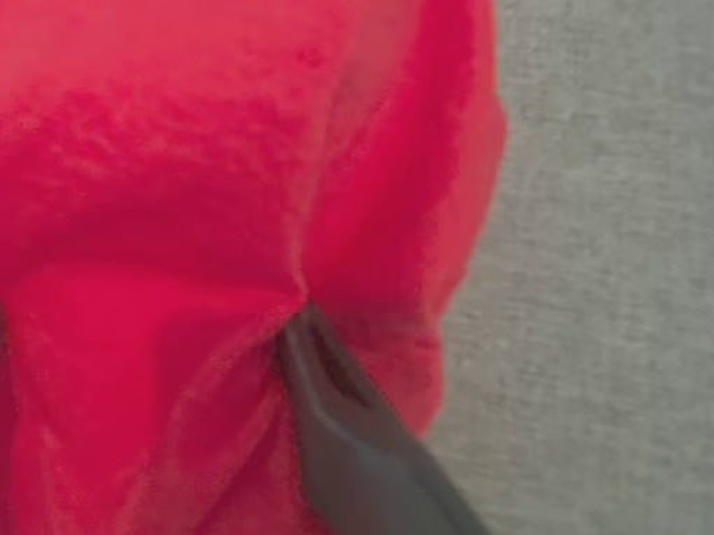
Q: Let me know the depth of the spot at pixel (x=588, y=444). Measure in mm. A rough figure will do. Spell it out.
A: One hundred twenty-nine millimetres.
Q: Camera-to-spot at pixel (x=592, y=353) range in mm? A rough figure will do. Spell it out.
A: One hundred thirty-three millimetres.
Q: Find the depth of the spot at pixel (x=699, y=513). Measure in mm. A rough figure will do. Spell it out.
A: One hundred thirty-one millimetres.
